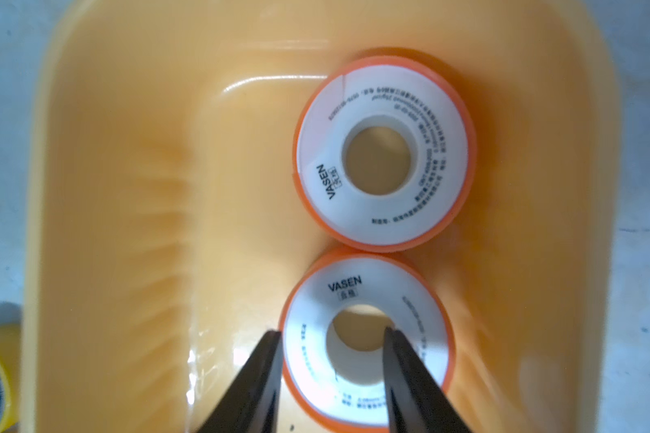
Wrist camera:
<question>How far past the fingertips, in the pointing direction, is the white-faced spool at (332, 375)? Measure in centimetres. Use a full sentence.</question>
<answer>Along the tool axis, the white-faced spool at (332, 375) sits beyond the tool tip by 0.5 cm.</answer>
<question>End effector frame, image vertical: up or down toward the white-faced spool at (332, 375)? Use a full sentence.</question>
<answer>To be aimed dead at the white-faced spool at (332, 375), I should move in my camera view down.</answer>
